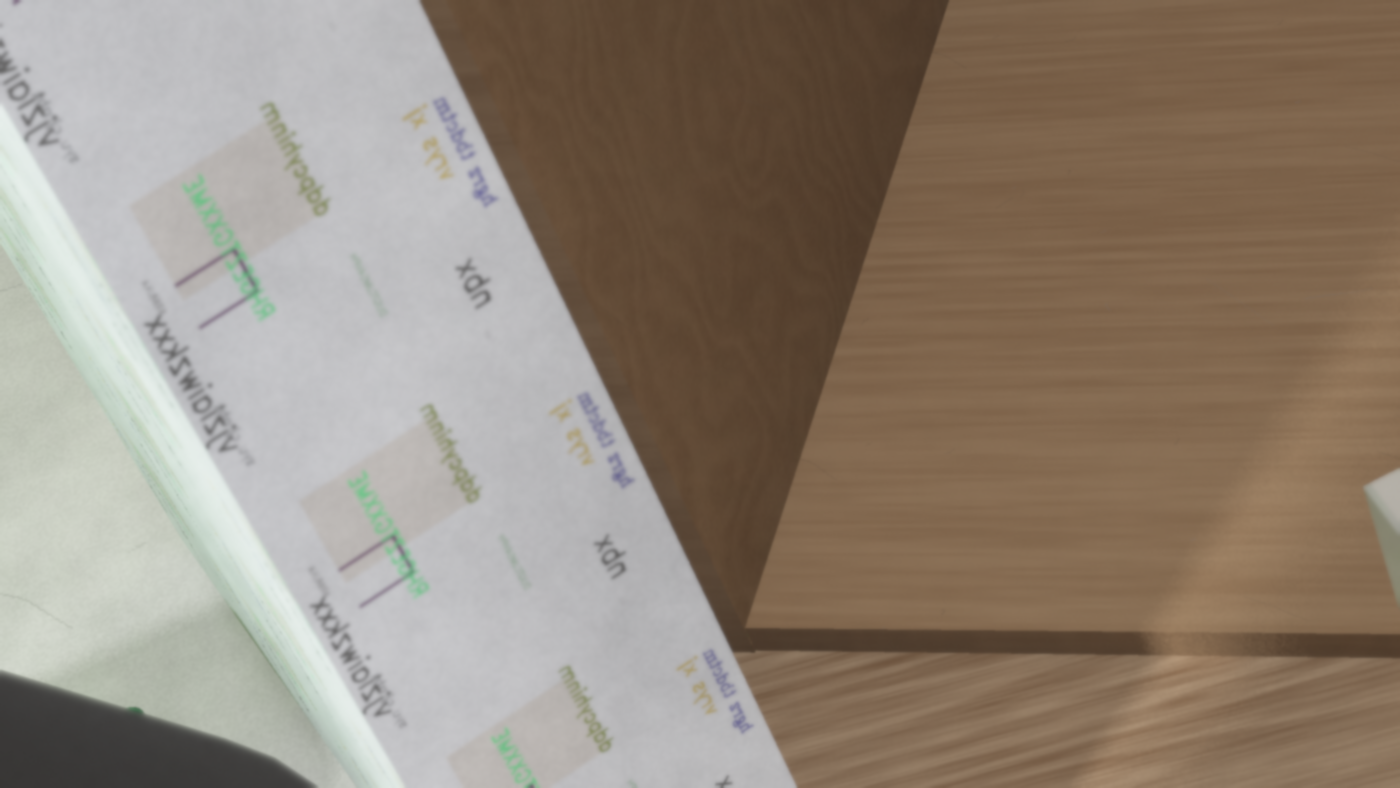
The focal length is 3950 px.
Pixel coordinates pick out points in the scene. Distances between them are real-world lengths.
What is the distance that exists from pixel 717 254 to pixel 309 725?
0.126 meters

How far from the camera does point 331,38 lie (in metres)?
0.509

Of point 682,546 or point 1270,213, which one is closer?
point 682,546

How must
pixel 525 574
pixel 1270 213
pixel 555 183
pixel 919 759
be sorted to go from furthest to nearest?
1. pixel 1270 213
2. pixel 919 759
3. pixel 555 183
4. pixel 525 574

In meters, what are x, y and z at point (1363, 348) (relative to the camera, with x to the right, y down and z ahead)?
(0.124, -0.009, 0.740)

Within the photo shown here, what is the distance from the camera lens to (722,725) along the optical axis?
24.02 inches

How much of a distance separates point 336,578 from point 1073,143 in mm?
289

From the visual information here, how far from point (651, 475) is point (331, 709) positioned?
88 mm

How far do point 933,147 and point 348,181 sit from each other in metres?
0.311

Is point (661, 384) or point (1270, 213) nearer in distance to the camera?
point (661, 384)

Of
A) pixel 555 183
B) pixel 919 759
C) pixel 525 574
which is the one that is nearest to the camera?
pixel 525 574

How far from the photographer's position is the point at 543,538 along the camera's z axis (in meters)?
0.572

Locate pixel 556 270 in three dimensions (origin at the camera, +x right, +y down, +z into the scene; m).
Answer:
(-0.025, -0.021, 0.676)

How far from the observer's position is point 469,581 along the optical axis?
0.569m

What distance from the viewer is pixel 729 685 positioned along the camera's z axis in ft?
1.989

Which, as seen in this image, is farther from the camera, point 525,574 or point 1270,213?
point 1270,213

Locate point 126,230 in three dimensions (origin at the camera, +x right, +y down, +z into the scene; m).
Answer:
(-0.074, -0.021, 0.509)

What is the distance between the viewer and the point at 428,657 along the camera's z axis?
1.880 ft

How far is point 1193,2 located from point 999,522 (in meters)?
0.143

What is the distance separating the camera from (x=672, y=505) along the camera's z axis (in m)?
0.717

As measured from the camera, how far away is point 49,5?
0.486 m

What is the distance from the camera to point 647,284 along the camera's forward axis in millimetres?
703

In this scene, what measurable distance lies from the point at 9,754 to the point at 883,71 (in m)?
0.451
